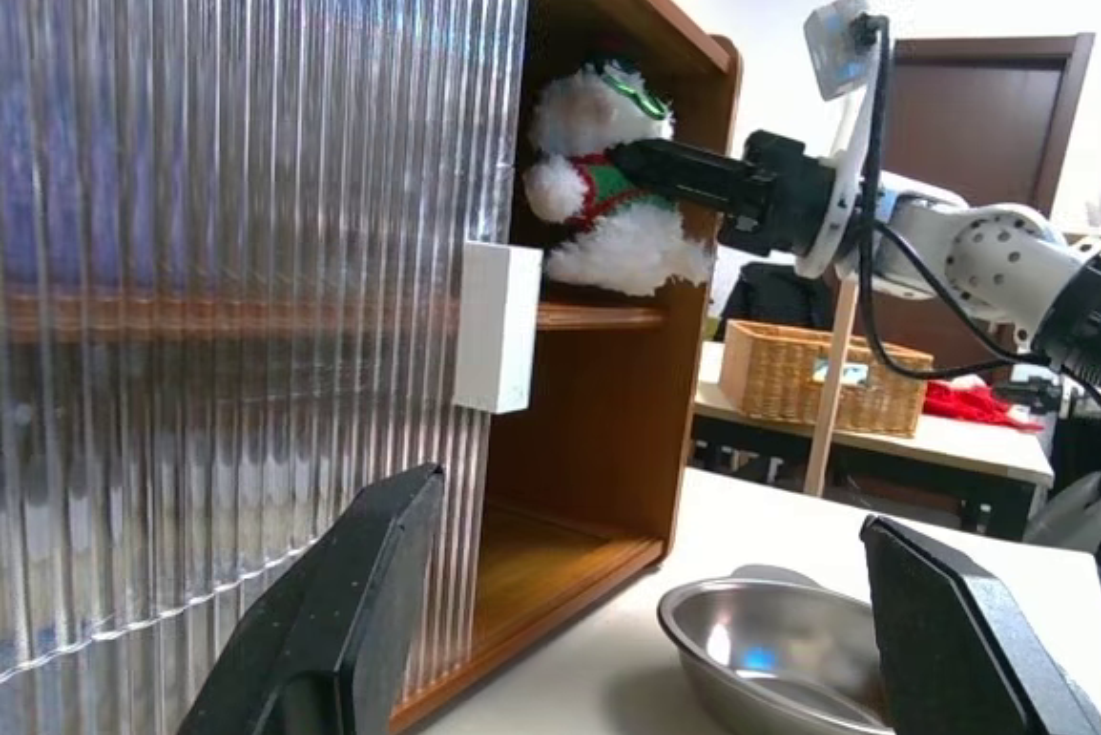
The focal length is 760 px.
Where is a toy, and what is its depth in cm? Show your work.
Position in the image: (630, 247)
Endpoints: (575, 74), (636, 295)
Apparent size = sqrt((636 - 575)^2 + (295 - 74)^2) = 229 px
Real size ≈ 11.6 cm
Depth = focal length * real size / apparent size = 760 * 11.6 / 229 = 38.5 cm
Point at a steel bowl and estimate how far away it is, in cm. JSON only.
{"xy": [777, 655], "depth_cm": 39.6}
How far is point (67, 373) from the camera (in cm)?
16.2
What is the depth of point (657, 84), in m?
0.439
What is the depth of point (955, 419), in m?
1.384
